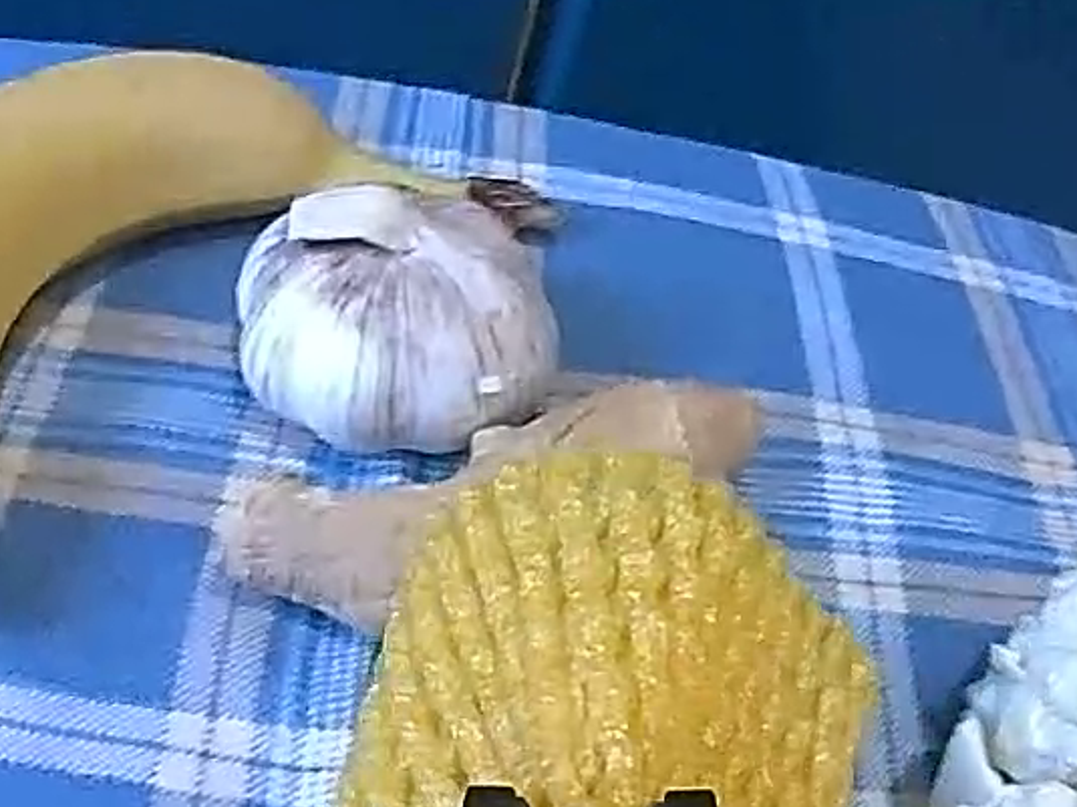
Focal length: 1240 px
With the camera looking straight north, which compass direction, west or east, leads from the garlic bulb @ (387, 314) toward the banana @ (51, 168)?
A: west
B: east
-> A
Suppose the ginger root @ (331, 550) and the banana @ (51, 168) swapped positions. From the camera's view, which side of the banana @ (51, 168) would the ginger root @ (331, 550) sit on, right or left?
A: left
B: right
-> A
